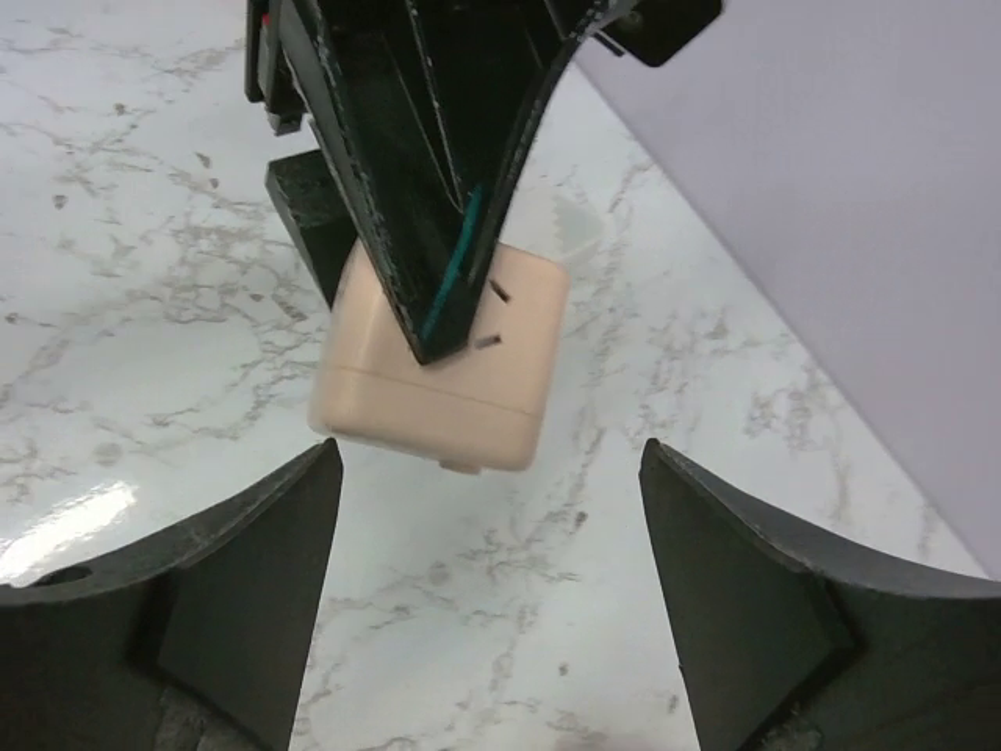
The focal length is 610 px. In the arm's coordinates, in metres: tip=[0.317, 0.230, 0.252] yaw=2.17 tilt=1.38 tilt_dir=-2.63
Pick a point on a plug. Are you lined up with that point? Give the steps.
Plug: at (466, 410)
Going straight down, the gripper lands at: (487, 464)
Error right in the picture ≈ -0.008 m
Error up in the picture ≈ 0.011 m
Picture right, in the arm's axes = (cos(yaw), sin(yaw)) = (cos(2.17), sin(2.17)) = (-0.564, 0.826)
Picture up, in the arm's axes = (-sin(yaw), cos(yaw)) = (-0.826, -0.564)
Move = error right × picture right + error up × picture up = -0.008 × (-0.564, 0.826) + 0.011 × (-0.826, -0.564) = (-0.005, -0.013) m
New position = tip + move = (0.317, 0.230) + (-0.005, -0.013) = (0.312, 0.217) m
Distance to move = √((-0.005)² + (-0.013)²) = 0.014 m
Lined up (within 0.02 m)? 0.014 < 0.02, so yes
